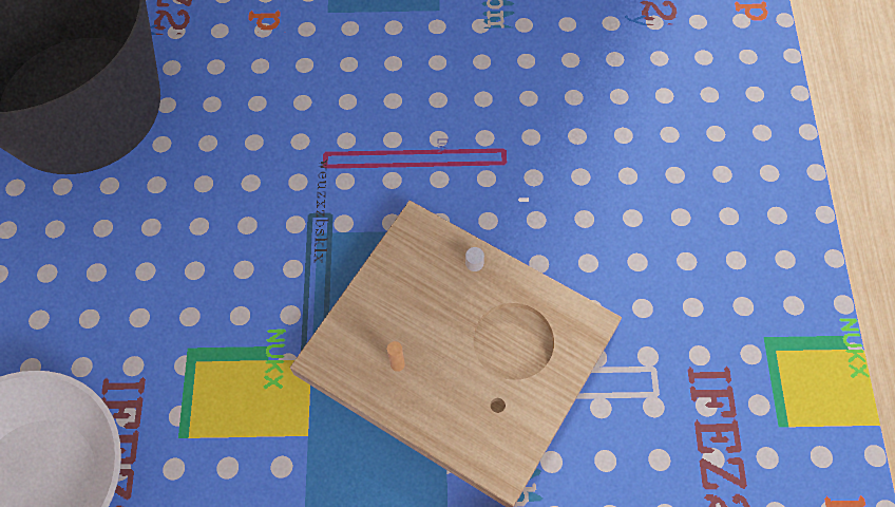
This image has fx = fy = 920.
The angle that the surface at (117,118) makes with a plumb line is 11°.
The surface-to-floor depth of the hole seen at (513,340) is 0.6 cm.
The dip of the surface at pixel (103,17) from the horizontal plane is 79°.
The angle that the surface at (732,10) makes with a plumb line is 90°.
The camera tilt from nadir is 24°.
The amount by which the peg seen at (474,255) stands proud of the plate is 1.1 cm.
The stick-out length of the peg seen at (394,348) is 2.7 cm.
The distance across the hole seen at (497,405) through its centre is 0.8 cm.
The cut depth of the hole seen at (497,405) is 0.6 cm.
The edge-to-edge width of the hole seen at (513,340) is 4.4 cm.
